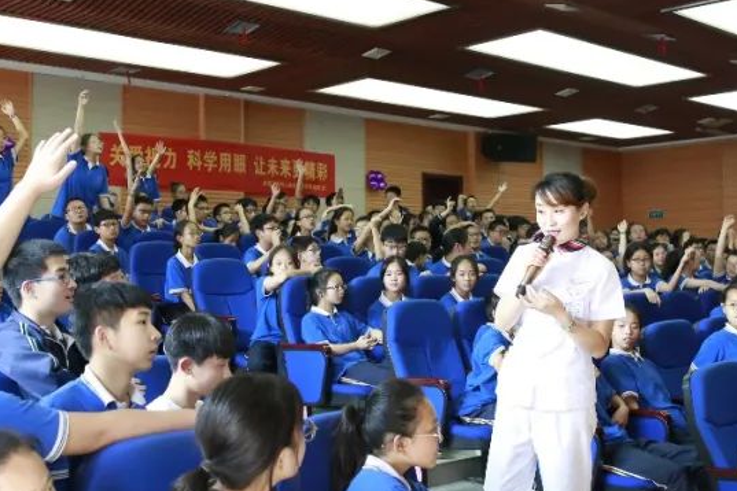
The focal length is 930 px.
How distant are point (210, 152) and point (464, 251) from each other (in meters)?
5.30

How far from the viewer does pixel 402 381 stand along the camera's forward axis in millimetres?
2413

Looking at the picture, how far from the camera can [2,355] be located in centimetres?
282

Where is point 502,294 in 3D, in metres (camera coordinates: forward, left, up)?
(3.15, -0.45, -0.16)

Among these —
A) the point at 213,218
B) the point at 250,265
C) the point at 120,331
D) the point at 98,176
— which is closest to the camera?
the point at 120,331

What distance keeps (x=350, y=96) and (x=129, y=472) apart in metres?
11.5

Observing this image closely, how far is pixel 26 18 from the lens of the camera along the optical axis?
8.81 m

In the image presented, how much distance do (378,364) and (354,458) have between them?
10.3 feet

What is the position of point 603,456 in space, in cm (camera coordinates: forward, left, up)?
(427, -107, -96)

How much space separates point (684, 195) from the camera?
18.4 metres

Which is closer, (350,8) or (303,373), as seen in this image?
(303,373)

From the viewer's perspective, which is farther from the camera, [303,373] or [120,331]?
[303,373]

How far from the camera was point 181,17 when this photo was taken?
28.8ft

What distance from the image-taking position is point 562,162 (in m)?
18.0

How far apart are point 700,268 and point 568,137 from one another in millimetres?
6904

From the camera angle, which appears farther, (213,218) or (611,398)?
(213,218)

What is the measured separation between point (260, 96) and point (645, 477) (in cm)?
999

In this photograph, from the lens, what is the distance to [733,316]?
4900 millimetres

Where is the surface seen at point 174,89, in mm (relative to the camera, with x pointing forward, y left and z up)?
(12392, 2582, 2080)

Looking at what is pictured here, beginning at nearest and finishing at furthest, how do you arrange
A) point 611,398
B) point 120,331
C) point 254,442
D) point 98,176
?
point 254,442 → point 120,331 → point 611,398 → point 98,176

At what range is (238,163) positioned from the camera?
12838 millimetres

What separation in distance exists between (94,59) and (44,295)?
330 inches

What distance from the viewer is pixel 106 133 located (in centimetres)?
1161
